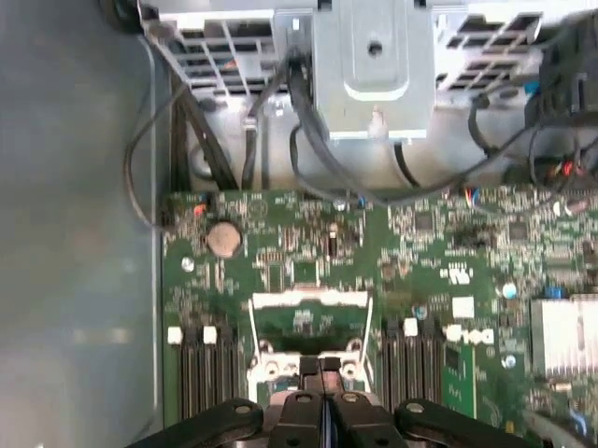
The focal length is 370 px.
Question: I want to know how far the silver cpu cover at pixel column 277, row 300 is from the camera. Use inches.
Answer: 8.9 inches from the camera.

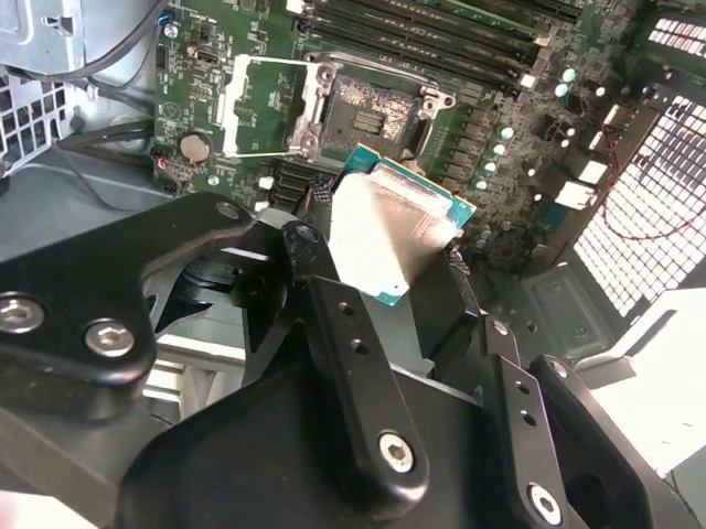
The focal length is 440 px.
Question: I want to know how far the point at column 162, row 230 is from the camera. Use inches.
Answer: 3.4 inches from the camera.

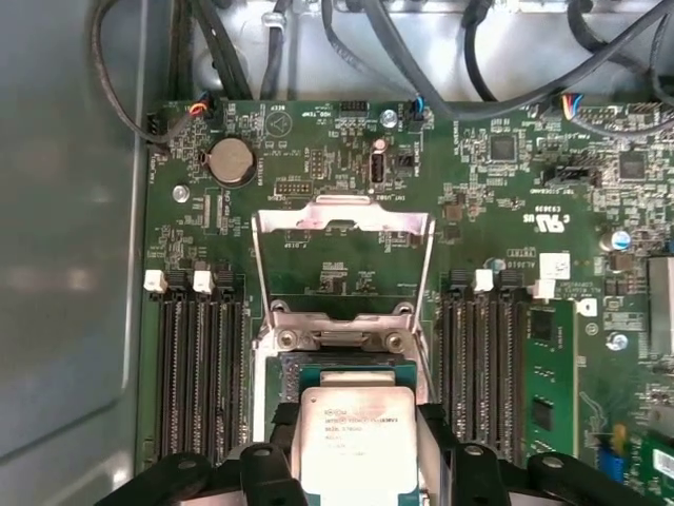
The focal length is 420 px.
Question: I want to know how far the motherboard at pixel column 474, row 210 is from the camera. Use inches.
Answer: 7.3 inches from the camera.

